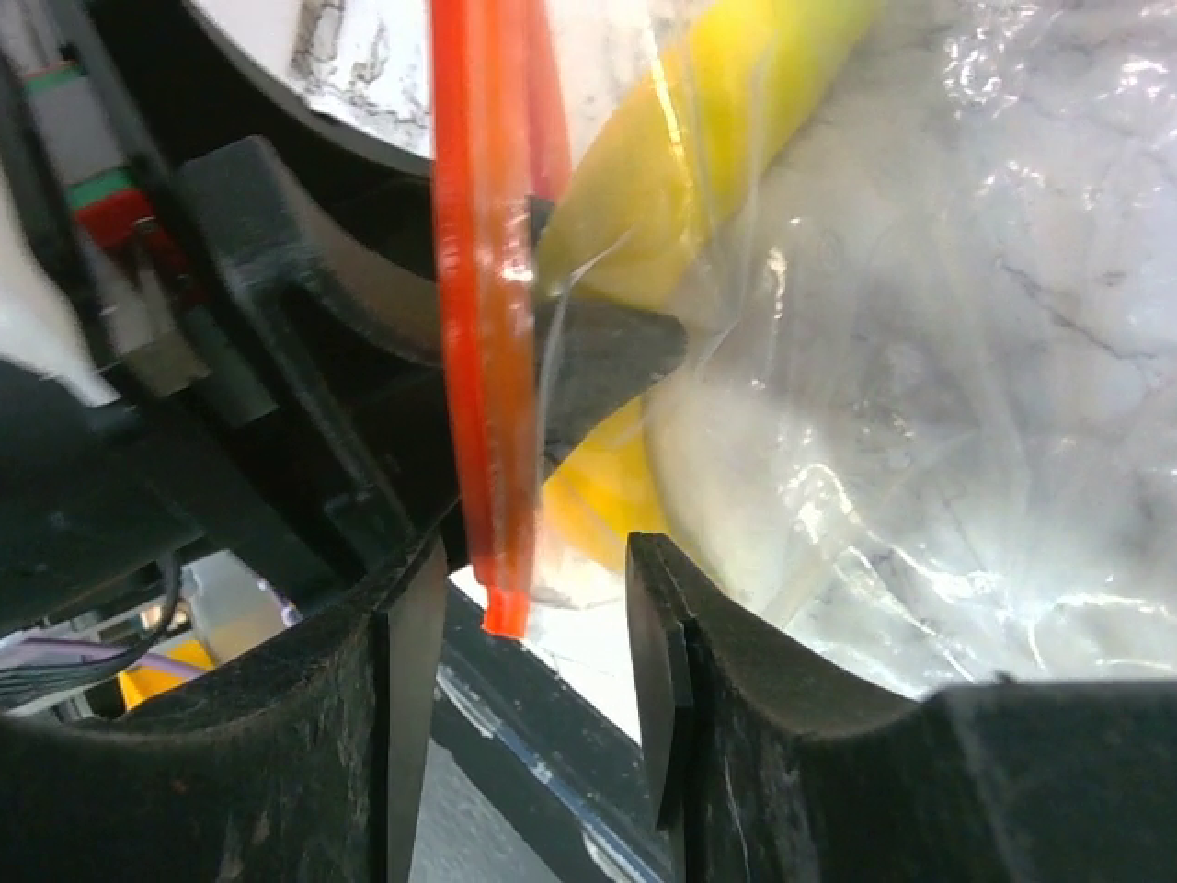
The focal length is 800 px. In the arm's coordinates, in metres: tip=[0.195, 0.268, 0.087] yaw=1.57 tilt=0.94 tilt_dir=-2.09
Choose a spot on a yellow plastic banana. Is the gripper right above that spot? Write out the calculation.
Yellow plastic banana: pixel (707, 120)
Where the gripper would land: (773, 434)
Gap right in the image ≈ -0.007 m
Gap up in the image ≈ 0.071 m
Image right, in the arm's axes = (cos(yaw), sin(yaw)) = (cos(1.57), sin(1.57)) = (0.001, 1.000)
Image up, in the arm's axes = (-sin(yaw), cos(yaw)) = (-1.000, 0.001)
Move = gap right · image right + gap up · image up = -0.007 · (0.001, 1.000) + 0.071 · (-1.000, 0.001) = (-0.071, -0.007) m
Target = tip + move = (0.195, 0.268) + (-0.071, -0.007) = (0.124, 0.261) m
Distance to move = √((-0.071)² + (-0.007)²) = 0.071 m
Lined up (within 0.02 m)? 0.071 ≥ 0.02, so no
